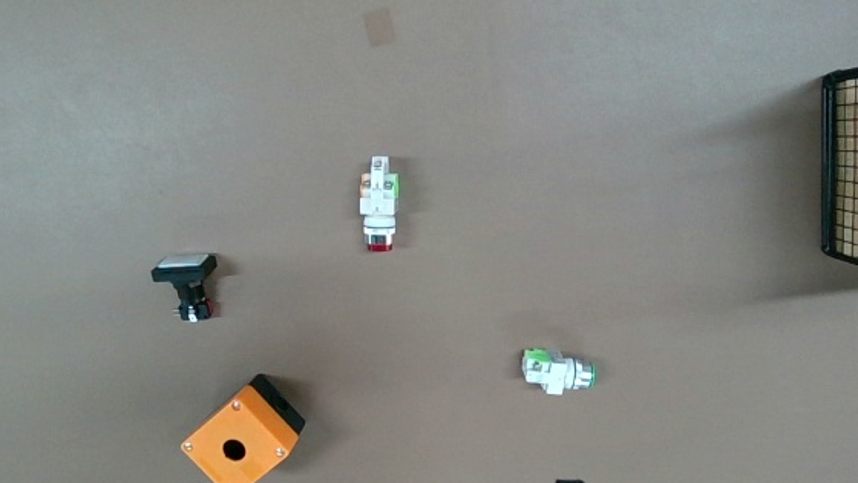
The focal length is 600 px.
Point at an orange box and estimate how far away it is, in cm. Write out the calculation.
Pixel: (250, 434)
Opposite edges: (207, 473), (287, 402)
Span in pixels = √((287 - 207)² + (473 - 402)²) = 107 px
Real span ≈ 9.6 cm
Distance = focal length × real span / span in pixels = 600 × 9.6 / 107 = 53.8 cm
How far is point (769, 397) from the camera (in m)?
0.562
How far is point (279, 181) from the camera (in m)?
0.549
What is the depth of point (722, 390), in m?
0.564
